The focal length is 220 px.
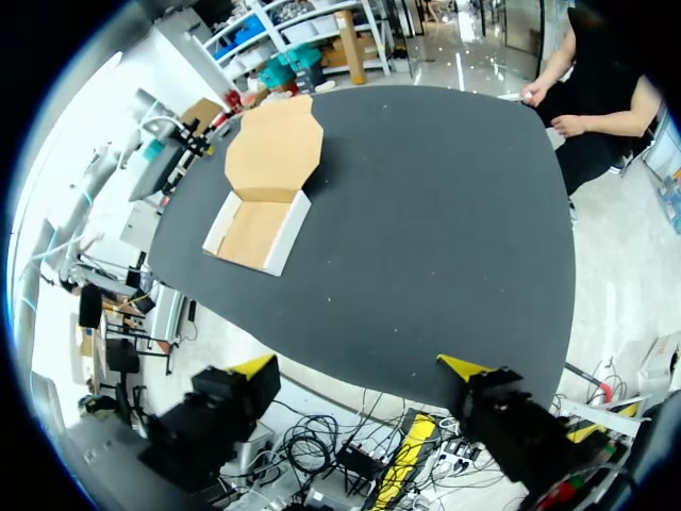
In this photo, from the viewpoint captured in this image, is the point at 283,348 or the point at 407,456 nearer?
the point at 283,348

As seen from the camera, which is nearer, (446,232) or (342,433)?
(446,232)

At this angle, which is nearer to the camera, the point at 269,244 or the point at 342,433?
the point at 269,244

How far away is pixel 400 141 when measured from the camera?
37.3cm

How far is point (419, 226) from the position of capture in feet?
1.017

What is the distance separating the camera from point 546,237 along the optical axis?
24.7cm

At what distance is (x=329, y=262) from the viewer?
331 mm

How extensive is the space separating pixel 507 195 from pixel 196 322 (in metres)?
1.938

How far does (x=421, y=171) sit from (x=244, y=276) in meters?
0.364

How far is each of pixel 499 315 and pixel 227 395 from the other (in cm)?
29.5

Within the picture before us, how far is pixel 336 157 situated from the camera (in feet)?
1.319

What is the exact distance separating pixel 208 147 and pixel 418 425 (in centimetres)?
137.5

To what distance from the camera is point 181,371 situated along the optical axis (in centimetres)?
132.2

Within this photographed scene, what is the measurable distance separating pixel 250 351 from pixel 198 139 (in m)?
1.146

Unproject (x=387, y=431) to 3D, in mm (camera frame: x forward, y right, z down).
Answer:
(782, 136, 683)

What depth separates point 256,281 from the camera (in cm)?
36.1

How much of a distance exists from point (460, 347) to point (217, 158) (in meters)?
0.857

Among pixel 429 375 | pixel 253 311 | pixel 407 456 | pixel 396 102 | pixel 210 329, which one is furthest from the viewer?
pixel 210 329

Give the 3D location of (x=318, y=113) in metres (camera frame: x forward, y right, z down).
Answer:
(0.487, -0.103, -0.436)

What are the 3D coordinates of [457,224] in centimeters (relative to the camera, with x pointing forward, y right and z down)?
(29.5, 14.6, -7.2)

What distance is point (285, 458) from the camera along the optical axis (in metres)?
0.789

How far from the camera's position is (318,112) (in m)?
0.489

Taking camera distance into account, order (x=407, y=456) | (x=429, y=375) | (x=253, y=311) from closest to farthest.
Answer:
(x=429, y=375) < (x=253, y=311) < (x=407, y=456)
